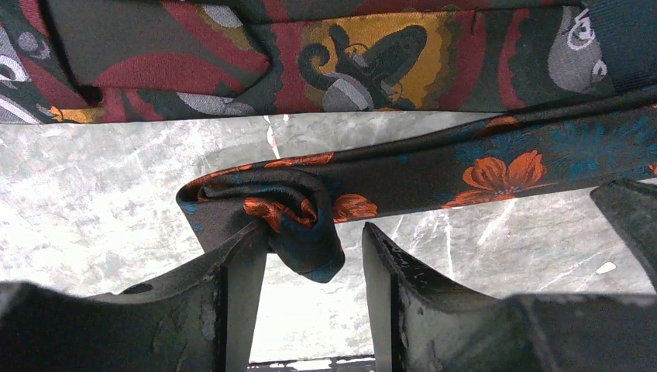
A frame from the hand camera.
(1) How far does the surface at (300,98) lie from the point of view of this shot?
Solution: 13.4 centimeters
(2) In this picture, how far from the camera is the small loose roll at pixel (290,209)?
Solution: 13.8 centimeters
(3) If I'm looking through this camera, how far away is the surface at (550,39)?
Solution: 11.9 centimeters
(4) Does the surface at (232,148) fall at a range of less than 31 centimeters from the camera? (yes/no)
Solution: yes
